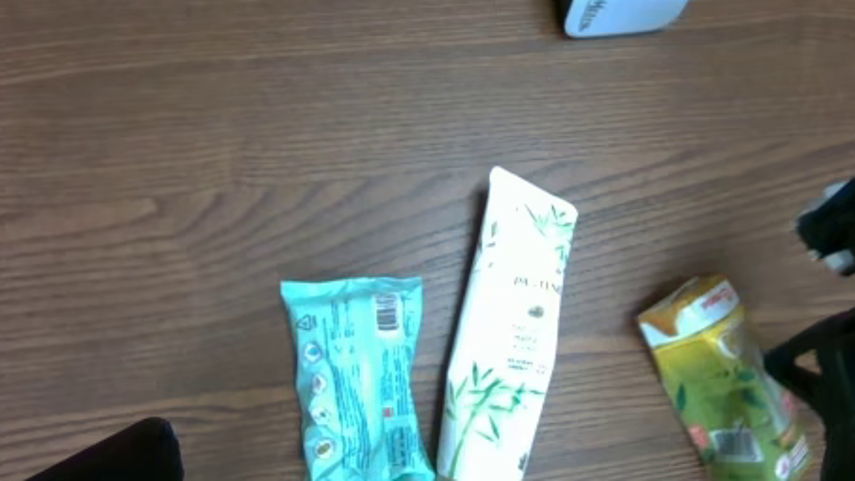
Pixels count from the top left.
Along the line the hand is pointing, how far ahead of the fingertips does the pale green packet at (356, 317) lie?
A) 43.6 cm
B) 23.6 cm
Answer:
B) 23.6 cm
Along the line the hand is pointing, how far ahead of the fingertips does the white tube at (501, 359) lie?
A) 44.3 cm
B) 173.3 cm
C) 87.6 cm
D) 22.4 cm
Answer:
D) 22.4 cm
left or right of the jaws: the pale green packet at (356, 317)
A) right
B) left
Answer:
B) left
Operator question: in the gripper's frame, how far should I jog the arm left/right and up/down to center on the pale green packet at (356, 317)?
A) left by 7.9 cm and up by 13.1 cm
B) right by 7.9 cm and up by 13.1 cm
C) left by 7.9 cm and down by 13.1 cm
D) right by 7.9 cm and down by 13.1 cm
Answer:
C) left by 7.9 cm and down by 13.1 cm
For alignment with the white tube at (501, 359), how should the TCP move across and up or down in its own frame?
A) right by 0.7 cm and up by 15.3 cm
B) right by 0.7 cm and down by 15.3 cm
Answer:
B) right by 0.7 cm and down by 15.3 cm
